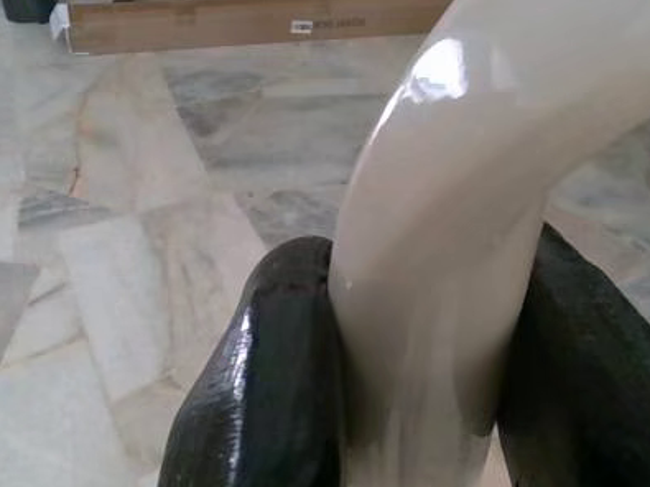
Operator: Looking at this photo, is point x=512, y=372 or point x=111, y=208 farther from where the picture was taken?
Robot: Point x=111, y=208
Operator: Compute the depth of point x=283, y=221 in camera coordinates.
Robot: 107.3 cm
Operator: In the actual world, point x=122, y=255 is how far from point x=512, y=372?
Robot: 98.9 cm
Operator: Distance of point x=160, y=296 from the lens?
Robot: 95.3 cm
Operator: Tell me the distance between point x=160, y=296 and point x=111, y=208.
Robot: 21.5 cm
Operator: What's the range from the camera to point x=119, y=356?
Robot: 88.2 cm
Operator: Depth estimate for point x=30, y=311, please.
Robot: 92.7 cm
